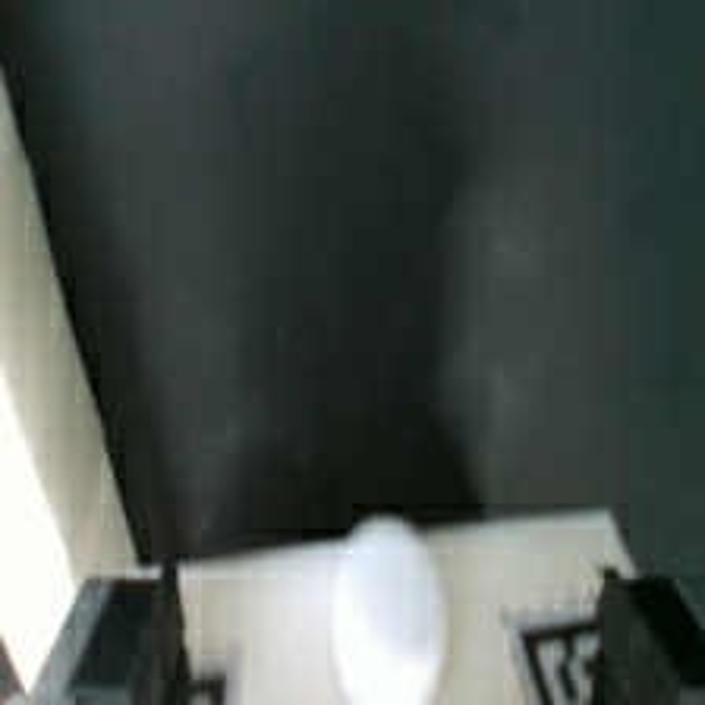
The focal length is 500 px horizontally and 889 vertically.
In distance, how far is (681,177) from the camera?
0.148 meters

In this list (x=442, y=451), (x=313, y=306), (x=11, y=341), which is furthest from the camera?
(x=442, y=451)

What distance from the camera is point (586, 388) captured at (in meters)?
0.169

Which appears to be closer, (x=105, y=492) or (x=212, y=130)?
(x=212, y=130)

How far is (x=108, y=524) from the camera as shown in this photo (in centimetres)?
14.7

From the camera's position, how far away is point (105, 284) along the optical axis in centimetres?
13.3

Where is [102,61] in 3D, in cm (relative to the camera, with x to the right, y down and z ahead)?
(-5.9, -3.7, 11.5)

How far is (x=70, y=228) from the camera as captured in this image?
12.7 cm

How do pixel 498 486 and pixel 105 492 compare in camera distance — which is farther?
pixel 498 486

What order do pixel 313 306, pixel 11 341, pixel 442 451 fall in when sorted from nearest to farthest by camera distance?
pixel 11 341
pixel 313 306
pixel 442 451

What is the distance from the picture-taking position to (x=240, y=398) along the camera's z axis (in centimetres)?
15.1

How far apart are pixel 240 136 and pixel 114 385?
57 mm

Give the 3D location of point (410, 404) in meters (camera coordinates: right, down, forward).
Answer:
(0.017, 0.010, 0.161)

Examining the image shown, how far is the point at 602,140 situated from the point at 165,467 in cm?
14.0

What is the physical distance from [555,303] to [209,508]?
0.384ft

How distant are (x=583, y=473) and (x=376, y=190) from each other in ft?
0.341

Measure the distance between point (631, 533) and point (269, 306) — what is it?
152mm

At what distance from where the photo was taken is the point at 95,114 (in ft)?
0.390

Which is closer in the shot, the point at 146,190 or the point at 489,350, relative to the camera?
the point at 146,190

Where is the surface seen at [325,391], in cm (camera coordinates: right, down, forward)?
(-1.0, 0.8, 15.4)

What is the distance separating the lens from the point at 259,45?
0.119 metres

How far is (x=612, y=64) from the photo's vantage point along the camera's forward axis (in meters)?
0.133

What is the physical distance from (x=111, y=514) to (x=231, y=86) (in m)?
0.082
